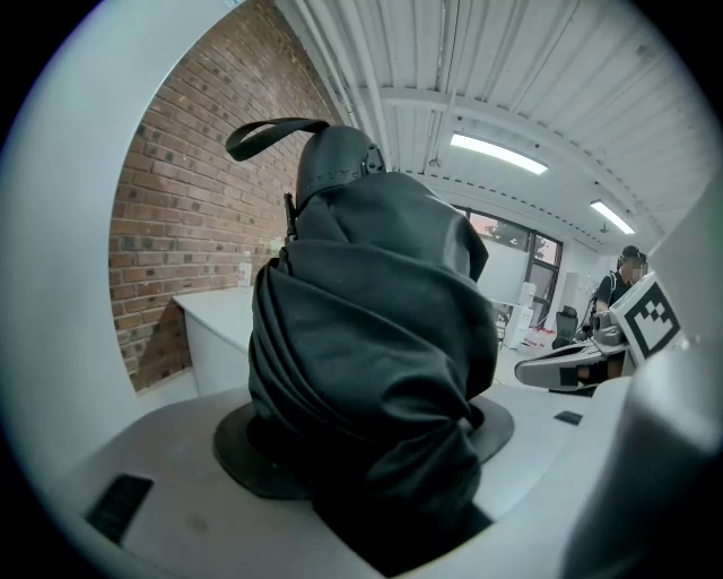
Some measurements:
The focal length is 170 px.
Which sits in front relative to the camera, point column 472, row 205 or point column 219, row 350? Point column 219, row 350.
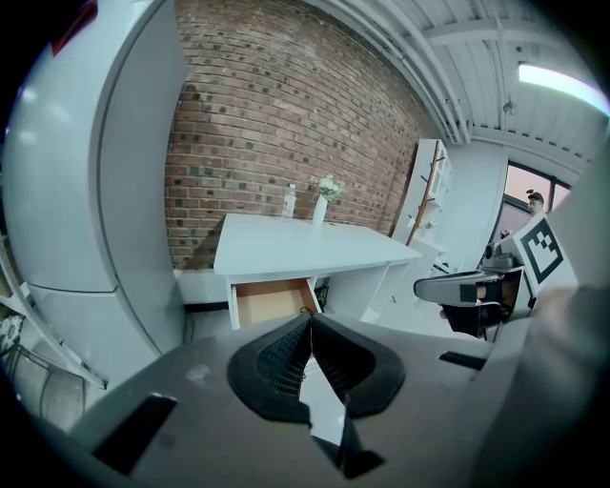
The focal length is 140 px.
Which sits in front relative to the camera, point column 329, row 116 or point column 377, row 156? Point column 329, row 116.
